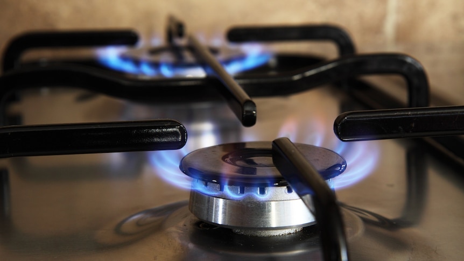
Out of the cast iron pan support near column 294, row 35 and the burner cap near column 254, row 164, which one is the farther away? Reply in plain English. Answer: For the cast iron pan support near column 294, row 35 versus the burner cap near column 254, row 164, the deeper object is the cast iron pan support.
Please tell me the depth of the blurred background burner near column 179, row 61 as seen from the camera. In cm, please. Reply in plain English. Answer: The blurred background burner near column 179, row 61 sits 52.6cm from the camera.
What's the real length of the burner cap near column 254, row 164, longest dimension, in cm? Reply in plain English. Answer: The longest measurement of the burner cap near column 254, row 164 is around 6.1cm.
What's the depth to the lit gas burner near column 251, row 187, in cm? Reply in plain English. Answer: Seen from the camera, the lit gas burner near column 251, row 187 lies at a depth of 31.4cm.
